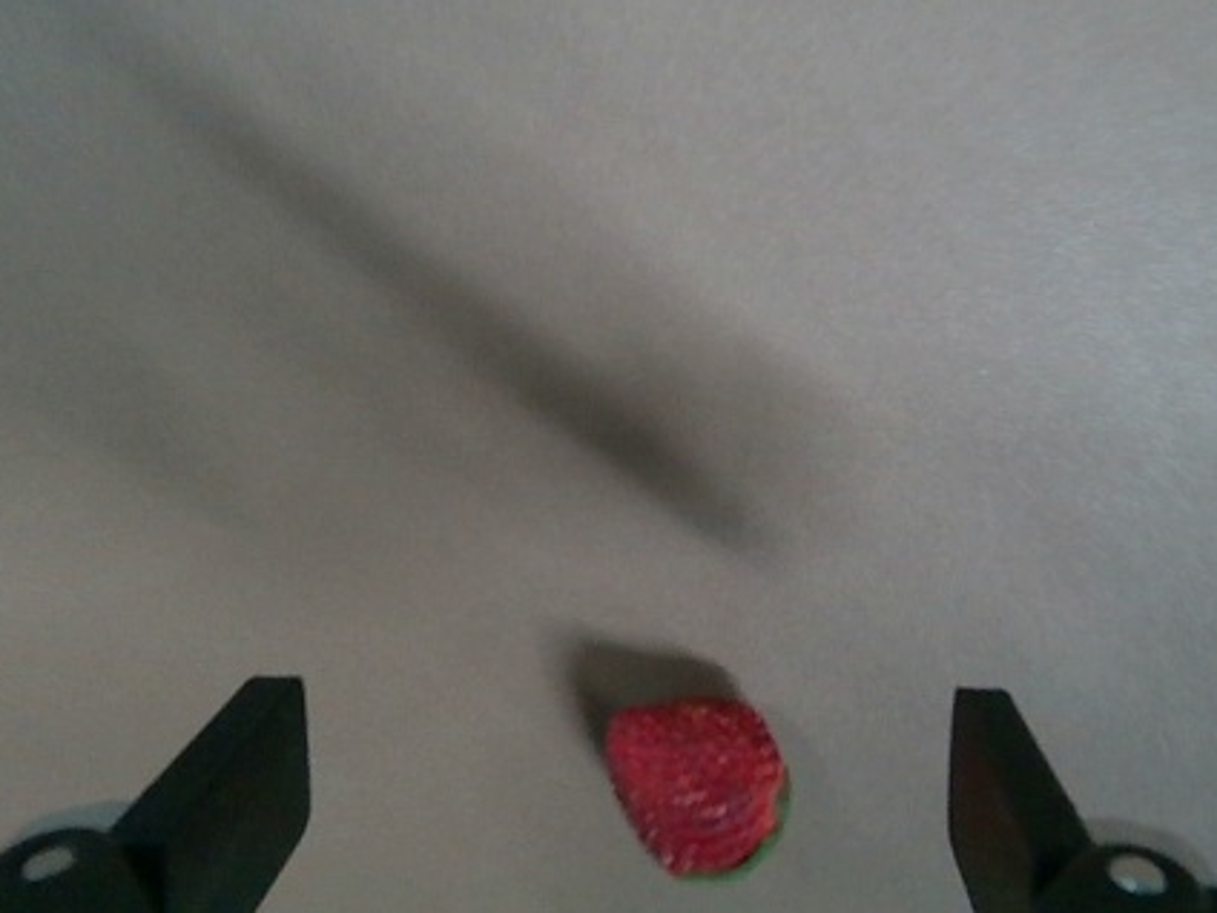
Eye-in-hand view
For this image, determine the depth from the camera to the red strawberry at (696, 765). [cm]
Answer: 20.5
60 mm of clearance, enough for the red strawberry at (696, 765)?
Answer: yes
